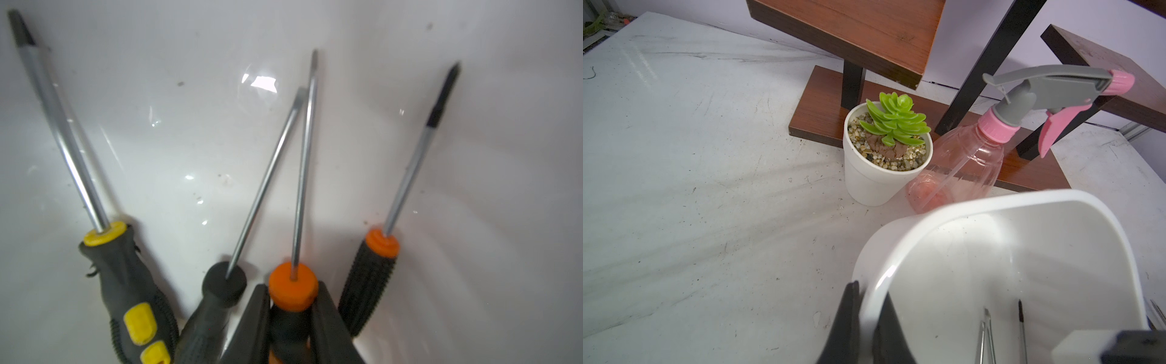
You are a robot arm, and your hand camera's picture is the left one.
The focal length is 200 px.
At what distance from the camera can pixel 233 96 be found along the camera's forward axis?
6.9 centimetres

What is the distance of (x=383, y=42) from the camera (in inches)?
2.34

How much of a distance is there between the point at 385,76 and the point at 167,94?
0.234 feet

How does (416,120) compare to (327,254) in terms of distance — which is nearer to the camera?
(416,120)

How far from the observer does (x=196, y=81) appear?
6.8 cm

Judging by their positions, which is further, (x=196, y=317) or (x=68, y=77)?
(x=196, y=317)

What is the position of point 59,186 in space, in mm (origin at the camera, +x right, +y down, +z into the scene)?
(-88, 3, 78)

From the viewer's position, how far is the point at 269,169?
0.076 m

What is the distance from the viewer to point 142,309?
9.2cm

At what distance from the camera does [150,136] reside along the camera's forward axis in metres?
0.075

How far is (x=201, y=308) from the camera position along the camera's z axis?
0.306 feet

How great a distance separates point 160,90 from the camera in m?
0.069

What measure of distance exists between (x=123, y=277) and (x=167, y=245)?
2.0 centimetres

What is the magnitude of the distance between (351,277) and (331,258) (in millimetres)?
11

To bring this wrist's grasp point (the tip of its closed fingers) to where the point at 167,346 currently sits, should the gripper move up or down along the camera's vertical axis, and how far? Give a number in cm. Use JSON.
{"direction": "down", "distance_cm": 2.6}

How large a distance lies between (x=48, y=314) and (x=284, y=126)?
0.119m

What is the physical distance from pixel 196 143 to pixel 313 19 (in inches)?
2.12

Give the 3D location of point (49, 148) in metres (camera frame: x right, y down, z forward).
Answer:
(-0.086, -0.010, 0.074)

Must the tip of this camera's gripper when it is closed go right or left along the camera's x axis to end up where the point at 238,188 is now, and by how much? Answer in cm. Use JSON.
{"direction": "left", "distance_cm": 2.0}

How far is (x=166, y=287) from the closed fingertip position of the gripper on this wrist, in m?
0.062

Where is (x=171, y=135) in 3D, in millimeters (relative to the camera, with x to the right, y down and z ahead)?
(-42, -15, 75)

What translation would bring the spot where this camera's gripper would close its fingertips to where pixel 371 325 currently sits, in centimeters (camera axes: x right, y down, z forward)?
(4.5, 2.3, 1.5)

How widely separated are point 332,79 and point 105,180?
94mm

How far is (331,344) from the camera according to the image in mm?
62
